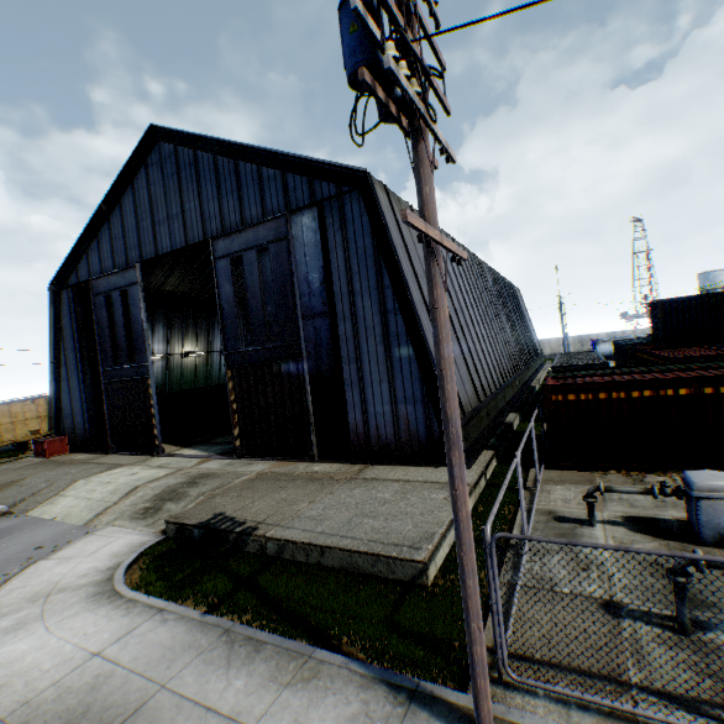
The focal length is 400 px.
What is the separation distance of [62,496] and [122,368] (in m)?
7.81

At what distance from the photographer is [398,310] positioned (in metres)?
14.7

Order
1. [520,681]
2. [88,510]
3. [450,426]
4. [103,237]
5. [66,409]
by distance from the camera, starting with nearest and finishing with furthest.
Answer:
1. [450,426]
2. [520,681]
3. [88,510]
4. [103,237]
5. [66,409]

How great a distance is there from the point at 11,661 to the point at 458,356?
15.6 m

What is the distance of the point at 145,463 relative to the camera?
19.9 meters

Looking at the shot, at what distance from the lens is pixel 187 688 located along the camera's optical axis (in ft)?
20.1

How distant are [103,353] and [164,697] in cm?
2207

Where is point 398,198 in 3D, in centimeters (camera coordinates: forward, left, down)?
(1702, -158, -708)

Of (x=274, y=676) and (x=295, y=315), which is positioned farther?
(x=295, y=315)

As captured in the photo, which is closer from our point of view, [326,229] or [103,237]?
[326,229]

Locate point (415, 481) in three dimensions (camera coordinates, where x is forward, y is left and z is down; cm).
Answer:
(1287, -174, 386)

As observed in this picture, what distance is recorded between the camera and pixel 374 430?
1549 cm

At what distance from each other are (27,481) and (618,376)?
88.9 ft

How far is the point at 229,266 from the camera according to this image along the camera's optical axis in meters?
18.2

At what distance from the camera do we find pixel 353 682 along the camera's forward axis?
5898mm

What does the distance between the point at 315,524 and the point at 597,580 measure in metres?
6.35

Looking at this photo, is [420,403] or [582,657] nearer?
[582,657]

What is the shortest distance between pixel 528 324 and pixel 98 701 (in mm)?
52526

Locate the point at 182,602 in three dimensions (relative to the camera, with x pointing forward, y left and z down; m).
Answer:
(8.66, 3.93, 5.25)

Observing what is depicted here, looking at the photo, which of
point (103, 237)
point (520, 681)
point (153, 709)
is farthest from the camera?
point (103, 237)

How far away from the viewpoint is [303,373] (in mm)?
16702

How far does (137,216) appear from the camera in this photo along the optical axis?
2123 centimetres

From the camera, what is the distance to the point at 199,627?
7.55m
